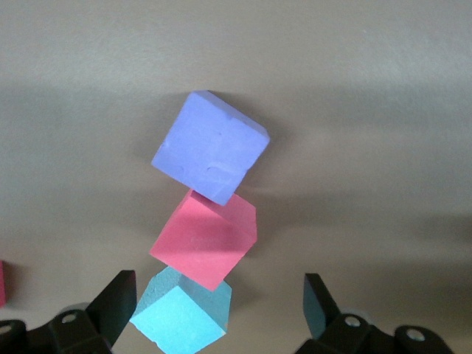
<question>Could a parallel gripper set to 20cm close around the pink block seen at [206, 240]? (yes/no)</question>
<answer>yes</answer>
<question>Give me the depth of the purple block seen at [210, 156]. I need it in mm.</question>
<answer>195mm</answer>
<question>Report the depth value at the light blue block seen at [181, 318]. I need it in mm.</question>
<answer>237mm</answer>
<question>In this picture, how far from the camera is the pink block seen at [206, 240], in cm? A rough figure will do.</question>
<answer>21cm</answer>
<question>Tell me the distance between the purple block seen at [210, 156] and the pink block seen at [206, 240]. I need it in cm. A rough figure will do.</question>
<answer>6cm</answer>
